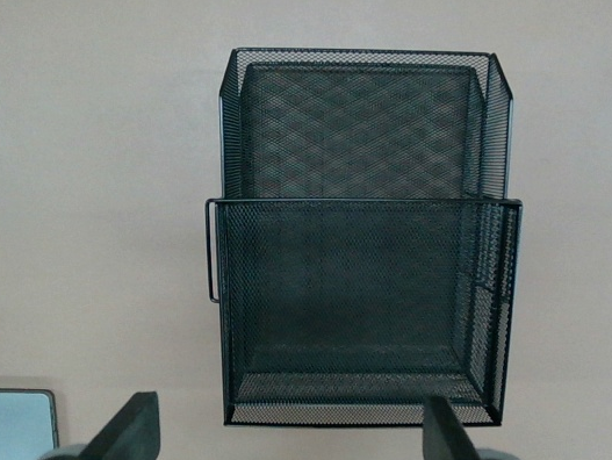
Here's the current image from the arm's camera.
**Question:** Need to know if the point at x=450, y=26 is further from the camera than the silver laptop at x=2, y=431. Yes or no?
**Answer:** no

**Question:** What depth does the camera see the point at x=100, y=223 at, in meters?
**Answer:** around 0.520 meters

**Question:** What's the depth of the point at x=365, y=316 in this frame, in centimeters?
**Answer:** around 52.3 centimeters

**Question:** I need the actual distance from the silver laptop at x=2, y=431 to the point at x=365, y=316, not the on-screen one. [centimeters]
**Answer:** around 47.0 centimeters

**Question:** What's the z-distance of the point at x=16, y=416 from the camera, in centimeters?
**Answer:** around 55.7 centimeters

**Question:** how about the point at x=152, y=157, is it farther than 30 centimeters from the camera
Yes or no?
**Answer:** yes

